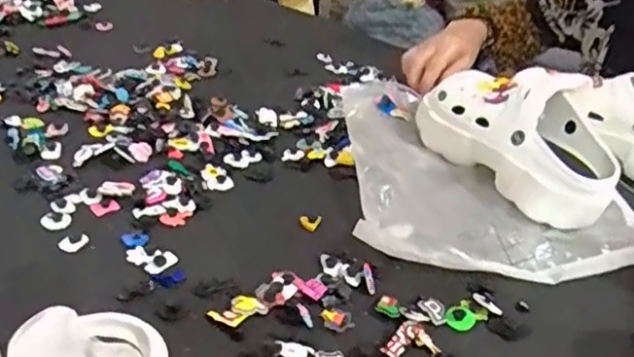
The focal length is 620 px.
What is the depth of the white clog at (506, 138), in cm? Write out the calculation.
Endpoints: (424, 145), (607, 146)
Actual size: about 20.7 cm
Apparent size = sqrt((607 - 424)^2 + (146 - 145)^2) = 183 px
Depth = focal length * actual size / apparent size = 620 * 20.7 / 183 = 70.1 cm
